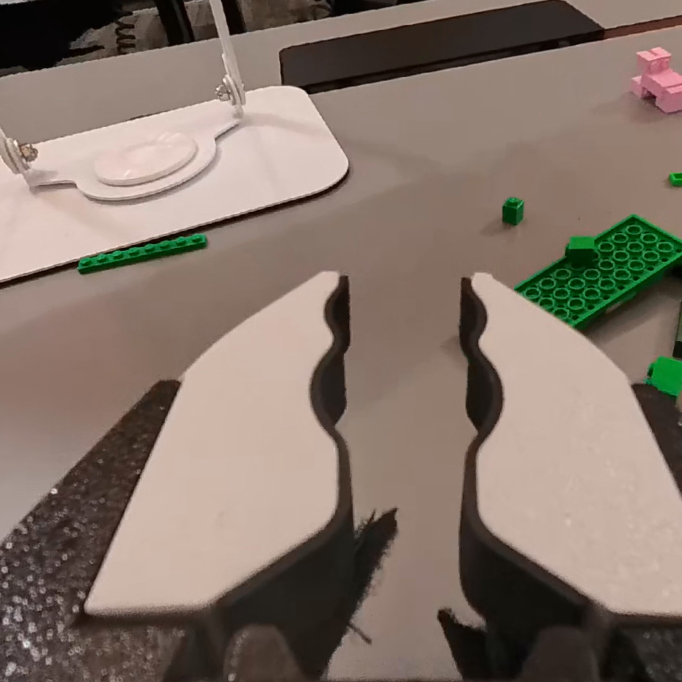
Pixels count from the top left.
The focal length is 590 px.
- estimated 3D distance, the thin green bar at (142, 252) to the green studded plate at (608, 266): 22.5 cm
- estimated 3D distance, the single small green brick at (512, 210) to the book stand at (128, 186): 22.3 cm
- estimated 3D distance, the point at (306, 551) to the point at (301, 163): 31.3 cm
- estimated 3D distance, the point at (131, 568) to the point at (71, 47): 242.3 cm
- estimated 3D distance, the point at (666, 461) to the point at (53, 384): 24.3 cm
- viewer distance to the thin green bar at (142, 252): 31.3 cm
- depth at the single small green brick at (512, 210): 27.4 cm
